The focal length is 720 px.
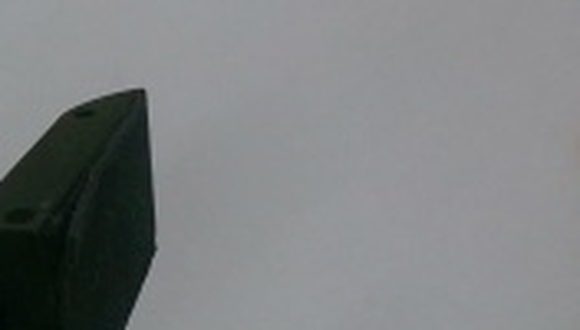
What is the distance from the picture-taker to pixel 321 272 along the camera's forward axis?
9.28 inches

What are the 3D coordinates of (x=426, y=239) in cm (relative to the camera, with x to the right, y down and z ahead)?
(4.7, 2.5, 24.9)

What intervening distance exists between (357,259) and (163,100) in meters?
0.090

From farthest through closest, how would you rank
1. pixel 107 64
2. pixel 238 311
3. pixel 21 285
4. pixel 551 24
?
1. pixel 551 24
2. pixel 107 64
3. pixel 238 311
4. pixel 21 285

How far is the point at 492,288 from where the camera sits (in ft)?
0.797

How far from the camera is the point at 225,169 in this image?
0.250m

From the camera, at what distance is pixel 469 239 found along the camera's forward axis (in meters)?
0.252

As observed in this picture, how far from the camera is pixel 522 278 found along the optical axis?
24.7cm

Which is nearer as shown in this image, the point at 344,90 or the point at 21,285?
the point at 21,285

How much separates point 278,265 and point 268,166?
3.7cm

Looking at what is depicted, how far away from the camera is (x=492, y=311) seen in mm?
239

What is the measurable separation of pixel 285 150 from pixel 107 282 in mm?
176

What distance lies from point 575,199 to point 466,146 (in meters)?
0.045

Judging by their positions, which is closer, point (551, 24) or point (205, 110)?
point (205, 110)

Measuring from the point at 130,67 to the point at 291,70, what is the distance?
61 millimetres

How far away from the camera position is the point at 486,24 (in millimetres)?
311

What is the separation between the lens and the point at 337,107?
0.273 metres

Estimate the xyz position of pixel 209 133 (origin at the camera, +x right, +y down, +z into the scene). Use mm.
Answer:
(-29, -11, 256)

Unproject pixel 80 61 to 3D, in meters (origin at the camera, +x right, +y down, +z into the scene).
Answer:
(-0.077, -0.038, 0.263)

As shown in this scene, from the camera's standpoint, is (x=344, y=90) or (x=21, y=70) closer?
(x=21, y=70)

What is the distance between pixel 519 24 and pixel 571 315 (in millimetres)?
134

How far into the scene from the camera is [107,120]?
0.092 m

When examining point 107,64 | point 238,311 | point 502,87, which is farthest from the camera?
point 502,87
